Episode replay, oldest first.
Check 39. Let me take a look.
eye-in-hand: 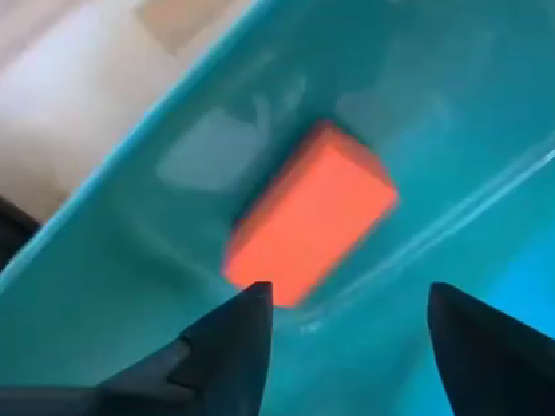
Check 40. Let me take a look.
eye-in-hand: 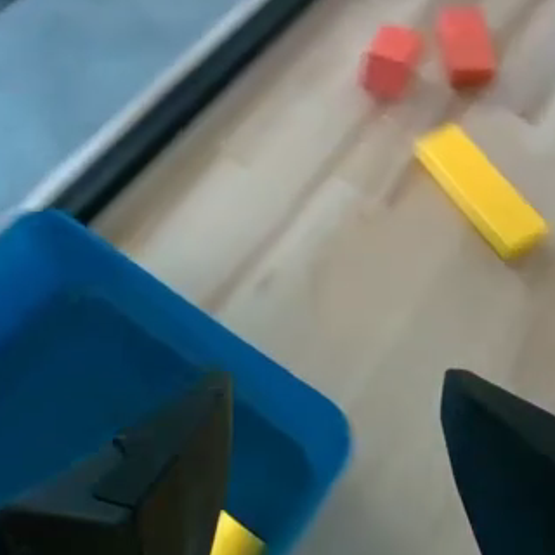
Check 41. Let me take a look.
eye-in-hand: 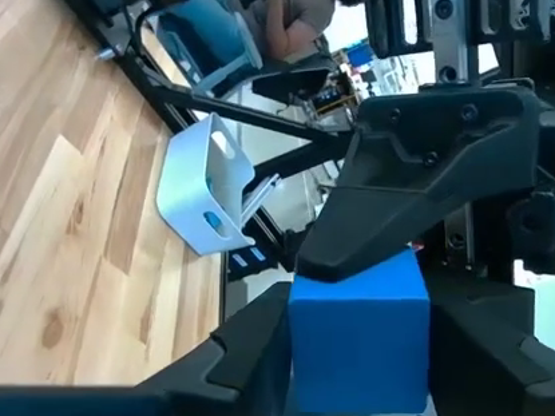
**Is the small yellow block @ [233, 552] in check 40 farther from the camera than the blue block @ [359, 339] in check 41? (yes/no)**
yes

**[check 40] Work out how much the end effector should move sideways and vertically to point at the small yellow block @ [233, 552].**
3.7 centimetres left, 12.6 centimetres down

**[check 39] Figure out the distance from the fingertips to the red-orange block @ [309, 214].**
4.1 centimetres

